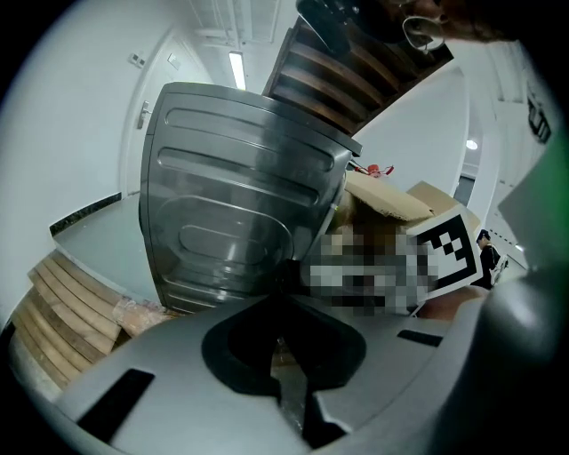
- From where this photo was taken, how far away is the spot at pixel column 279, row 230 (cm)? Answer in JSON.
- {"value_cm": 36.1}
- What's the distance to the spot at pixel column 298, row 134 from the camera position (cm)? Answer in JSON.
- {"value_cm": 26.5}
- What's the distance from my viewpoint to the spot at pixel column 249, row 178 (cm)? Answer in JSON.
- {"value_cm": 29.1}
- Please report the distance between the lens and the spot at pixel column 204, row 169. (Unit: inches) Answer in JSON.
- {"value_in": 10.4}
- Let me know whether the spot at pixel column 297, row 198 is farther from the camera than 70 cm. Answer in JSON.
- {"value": false}
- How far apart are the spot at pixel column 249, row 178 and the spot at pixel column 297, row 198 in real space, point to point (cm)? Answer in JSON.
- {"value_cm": 12.6}
